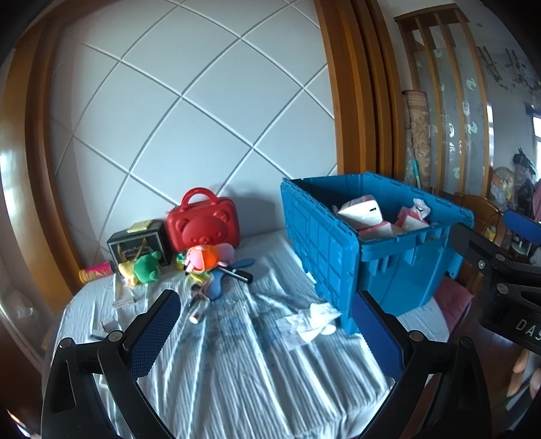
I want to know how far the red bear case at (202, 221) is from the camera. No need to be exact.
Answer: Close to 78 centimetres.
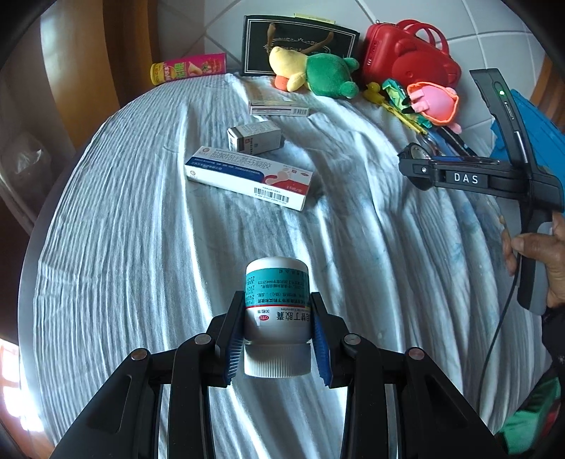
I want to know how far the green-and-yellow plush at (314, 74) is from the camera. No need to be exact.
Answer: Close to 33 centimetres.
